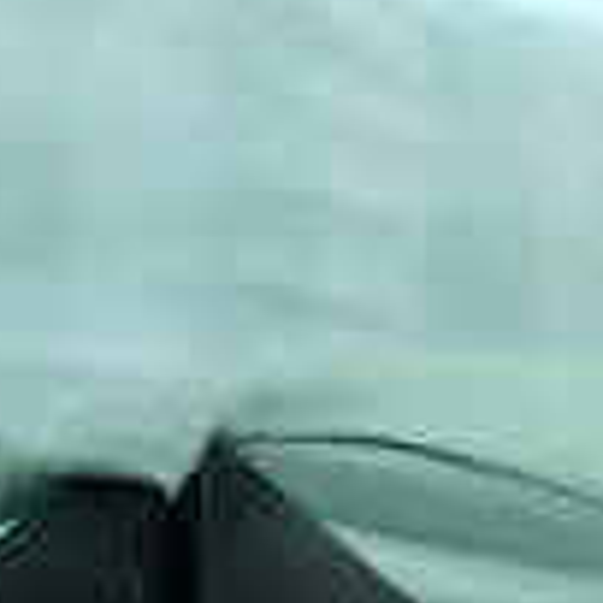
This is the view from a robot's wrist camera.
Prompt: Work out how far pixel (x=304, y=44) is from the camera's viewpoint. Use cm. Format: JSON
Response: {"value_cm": 45.2}

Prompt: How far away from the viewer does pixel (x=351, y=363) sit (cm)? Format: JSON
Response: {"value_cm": 43.2}

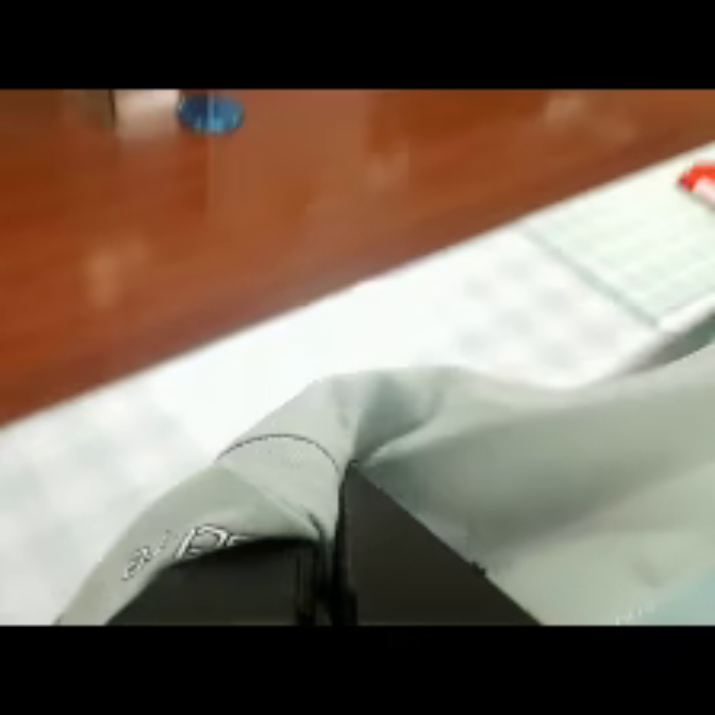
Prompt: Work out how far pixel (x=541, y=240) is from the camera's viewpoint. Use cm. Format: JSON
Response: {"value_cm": 109.0}

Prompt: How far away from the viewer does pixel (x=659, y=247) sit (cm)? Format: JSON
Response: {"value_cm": 110.8}

